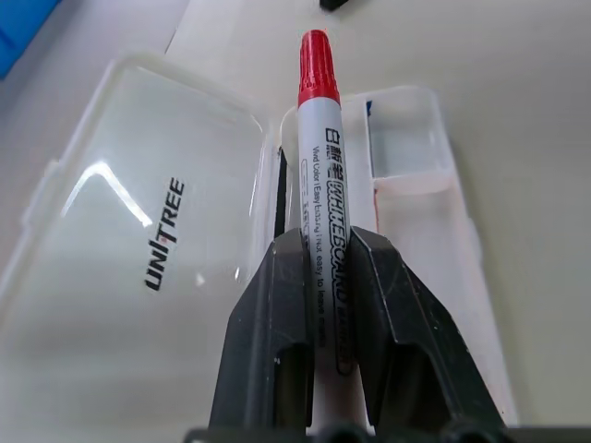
how far away is the red marker at pixel [319, 157] from the camera in this shot
In cm, please. Answer in a sentence. It's 9.9 cm away.
So which is further, the spot at [162, 192] or the spot at [53, 81]? Tell me briefly. The spot at [53, 81].
Would the spot at [319, 232] be more than 20 cm from the camera in this shot? Yes or no? no
Looking at this photo, what's the depth of the spot at [147, 373]? In cm, please. Answer in a sentence. The camera is 12.7 cm from the spot at [147, 373].
